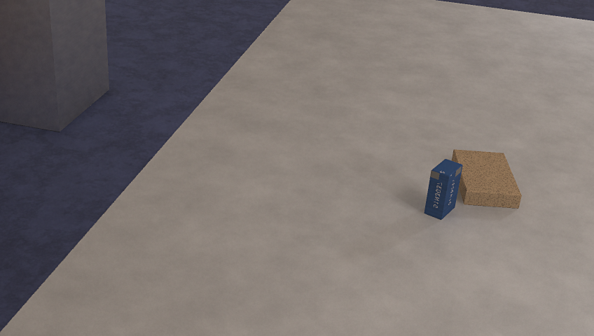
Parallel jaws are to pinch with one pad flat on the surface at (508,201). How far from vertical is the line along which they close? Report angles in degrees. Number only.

90

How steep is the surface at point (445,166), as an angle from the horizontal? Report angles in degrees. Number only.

0

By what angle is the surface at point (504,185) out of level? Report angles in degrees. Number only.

0

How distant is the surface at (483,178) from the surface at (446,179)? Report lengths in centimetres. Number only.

8.8

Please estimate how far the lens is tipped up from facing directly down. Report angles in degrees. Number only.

62

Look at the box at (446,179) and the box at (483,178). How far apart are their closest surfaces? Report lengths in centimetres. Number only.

1.3

